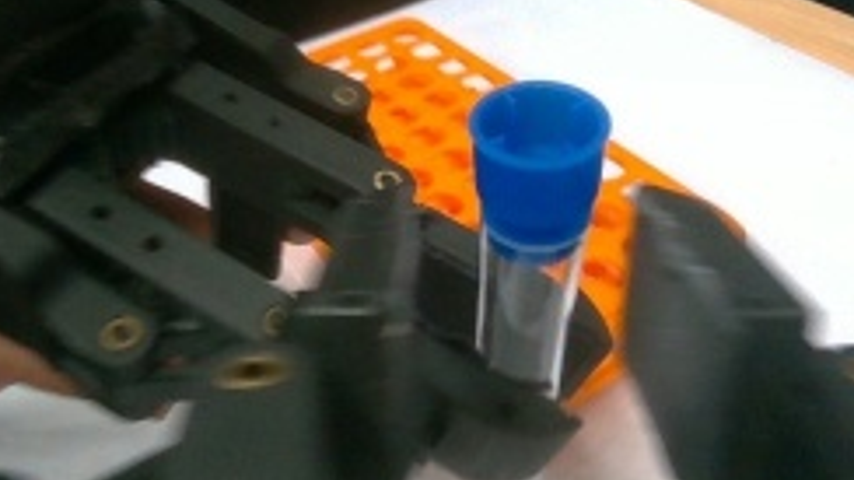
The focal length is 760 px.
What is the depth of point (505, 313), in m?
0.107
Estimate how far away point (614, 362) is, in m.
0.280
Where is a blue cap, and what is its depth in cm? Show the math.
Location: (537, 124)
Edge pixels: (539, 82), (539, 250)
Apparent span = 250 − 82 = 168 px
Actual span ≈ 2.0 cm
Depth = focal length × actual span / apparent span = 760 × 2.0 / 168 = 9.0 cm
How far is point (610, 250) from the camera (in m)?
0.282
